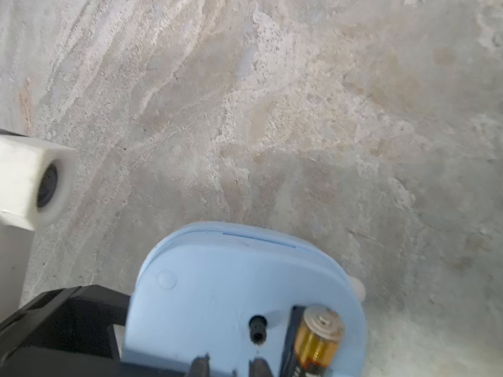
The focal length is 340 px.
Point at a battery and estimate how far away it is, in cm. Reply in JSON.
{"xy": [319, 336], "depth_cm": 11.0}
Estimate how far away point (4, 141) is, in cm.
12.3
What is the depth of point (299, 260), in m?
0.117
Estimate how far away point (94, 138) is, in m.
0.266
